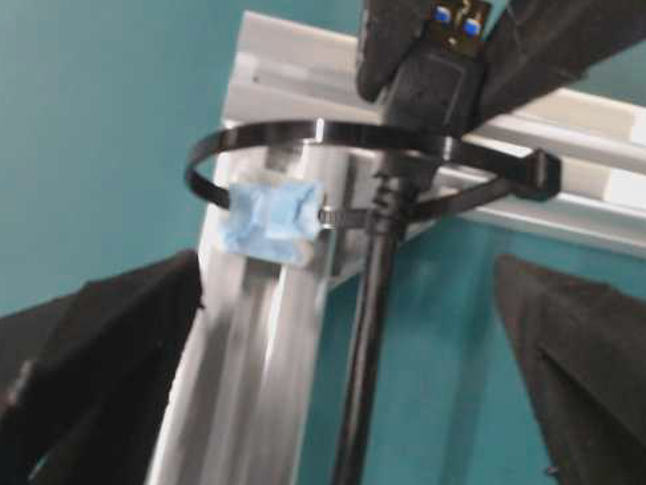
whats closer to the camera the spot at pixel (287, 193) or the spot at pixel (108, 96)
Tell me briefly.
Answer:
Closer: the spot at pixel (287, 193)
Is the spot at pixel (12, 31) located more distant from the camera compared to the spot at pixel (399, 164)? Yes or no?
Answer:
Yes
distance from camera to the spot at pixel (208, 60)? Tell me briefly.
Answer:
Estimated at 231 millimetres.
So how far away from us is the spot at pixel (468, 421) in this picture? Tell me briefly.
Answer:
Close to 214 millimetres.
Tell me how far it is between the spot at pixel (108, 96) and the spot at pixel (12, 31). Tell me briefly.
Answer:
Roughly 30 millimetres.
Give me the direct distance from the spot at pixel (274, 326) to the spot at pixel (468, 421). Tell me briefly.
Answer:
Approximately 60 millimetres.
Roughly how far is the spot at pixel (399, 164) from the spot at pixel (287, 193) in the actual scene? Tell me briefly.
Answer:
About 43 millimetres, straight-line.
